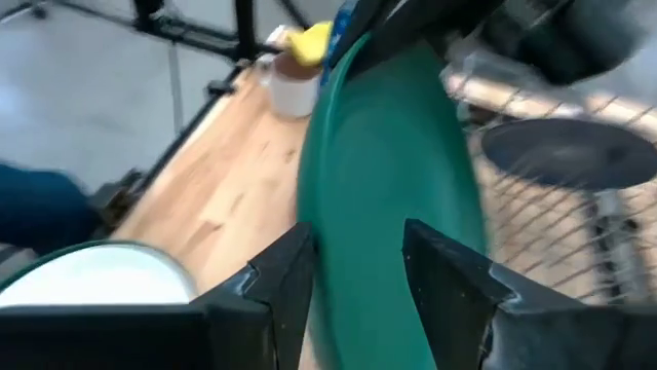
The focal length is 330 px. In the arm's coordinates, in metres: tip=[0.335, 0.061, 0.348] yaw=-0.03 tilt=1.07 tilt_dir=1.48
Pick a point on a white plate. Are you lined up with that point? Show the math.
White plate: at (108, 273)
Spot straight below the gripper: below the image
Error right in the image ~ -0.253 m
Error up in the image ~ 0.126 m
Image right, in the arm's axes = (cos(yaw), sin(yaw)) = (cos(-0.03), sin(-0.03)) = (1.000, -0.030)
Image up, in the arm's axes = (-sin(yaw), cos(yaw)) = (0.030, 1.000)
Move = error right * image right + error up * image up = -0.253 * (1.000, -0.030) + 0.126 * (0.030, 1.000) = (-0.249, 0.134) m
Target = tip + move = (0.335, 0.061) + (-0.249, 0.134) = (0.086, 0.195) m
Length of the move = sqrt((-0.249)**2 + 0.134**2) = 0.283 m
Lined up (within 0.02 m)? 0.283 >= 0.02, so no
